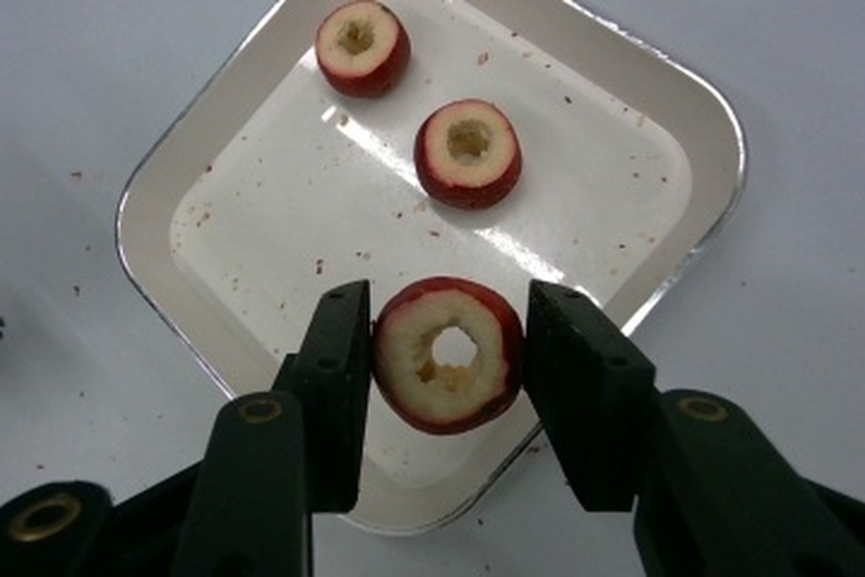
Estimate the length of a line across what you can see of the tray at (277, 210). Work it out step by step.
Physical size ~ 18.7 cm
Opposite edges: (119, 221), (735, 120)
Size in the image = sqrt((735 - 119)**2 + (221 - 120)**2) = 624 px
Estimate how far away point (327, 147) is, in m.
0.18
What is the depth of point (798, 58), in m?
0.15
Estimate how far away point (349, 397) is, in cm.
7.0
